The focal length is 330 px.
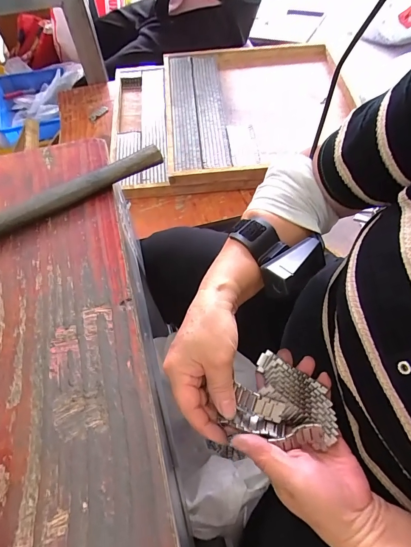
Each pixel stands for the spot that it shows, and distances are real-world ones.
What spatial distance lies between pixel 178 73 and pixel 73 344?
0.725 m

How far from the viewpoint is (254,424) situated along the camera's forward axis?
29.0 centimetres

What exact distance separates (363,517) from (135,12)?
1311 mm

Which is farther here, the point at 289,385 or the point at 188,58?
the point at 188,58

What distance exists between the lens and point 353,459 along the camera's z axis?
0.278 metres

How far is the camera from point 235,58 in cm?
78.8

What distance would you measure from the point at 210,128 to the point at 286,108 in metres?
0.186

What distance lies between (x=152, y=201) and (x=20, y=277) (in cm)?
36.1

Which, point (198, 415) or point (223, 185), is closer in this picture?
point (198, 415)

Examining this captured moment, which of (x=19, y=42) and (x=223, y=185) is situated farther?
(x=19, y=42)

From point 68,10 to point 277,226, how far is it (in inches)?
29.40

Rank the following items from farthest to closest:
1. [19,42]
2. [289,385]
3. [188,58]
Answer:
[19,42] → [188,58] → [289,385]

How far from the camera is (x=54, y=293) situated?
295mm

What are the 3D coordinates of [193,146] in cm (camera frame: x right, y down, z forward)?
(-2.2, -24.3, 62.7)

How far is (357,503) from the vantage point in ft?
0.832

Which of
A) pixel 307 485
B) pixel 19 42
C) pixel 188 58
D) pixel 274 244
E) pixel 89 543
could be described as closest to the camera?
pixel 89 543

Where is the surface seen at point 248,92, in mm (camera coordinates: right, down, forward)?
(99, -416, 750)

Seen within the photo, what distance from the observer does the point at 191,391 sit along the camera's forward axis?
0.897 ft

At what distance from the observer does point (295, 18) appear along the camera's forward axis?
2003mm

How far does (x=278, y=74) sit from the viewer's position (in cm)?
78.4

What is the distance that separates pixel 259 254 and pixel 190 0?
34.07 inches

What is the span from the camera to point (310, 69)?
772mm

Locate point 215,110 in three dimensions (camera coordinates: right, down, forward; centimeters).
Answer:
(2.2, -34.2, 68.8)
